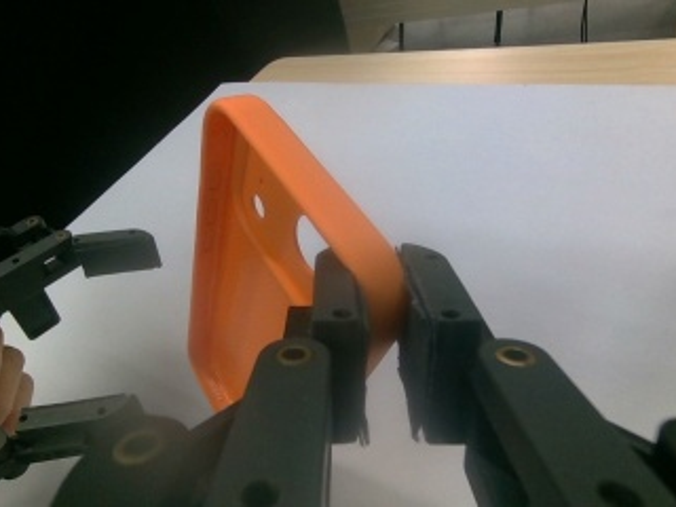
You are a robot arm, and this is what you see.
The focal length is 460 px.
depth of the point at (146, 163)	21 inches
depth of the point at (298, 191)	4 inches
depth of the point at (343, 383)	3 inches
